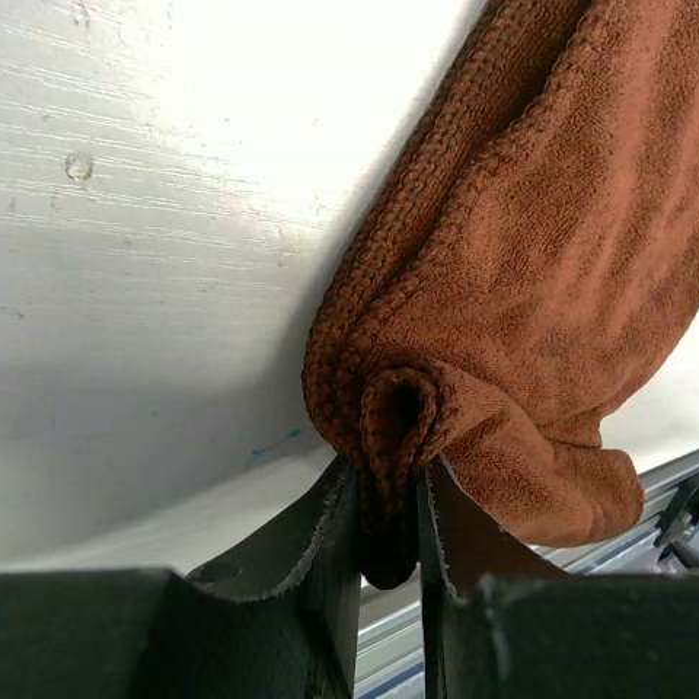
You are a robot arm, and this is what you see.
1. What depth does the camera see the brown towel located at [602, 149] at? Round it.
5 in
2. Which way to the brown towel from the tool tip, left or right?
Right
